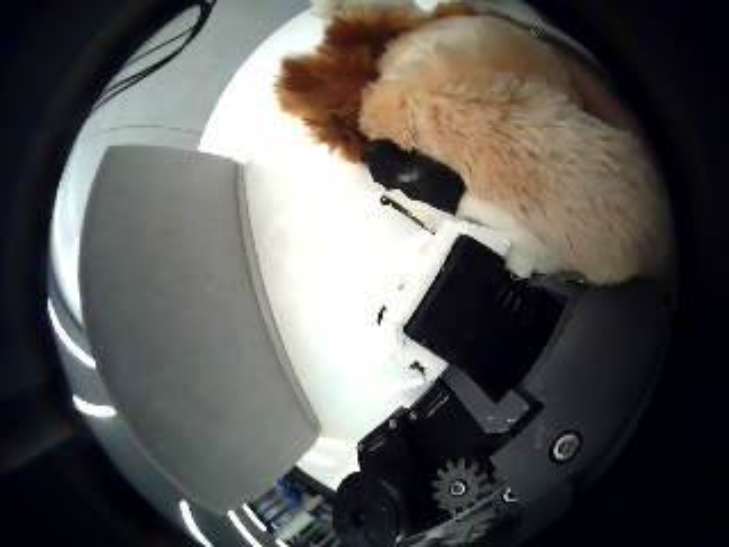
**I need the depth offset of point x=308, y=343 relative to point x=392, y=377, please. Use centimetres. Leave out the unit.**
3.2

**how far away is the glossy white table near x=329, y=308 from the camera in this shot
Use centimetres. Leave out the unit.**
11.1

**Which of these two is further from the camera: point x=372, y=199, point x=244, y=242?**
point x=244, y=242

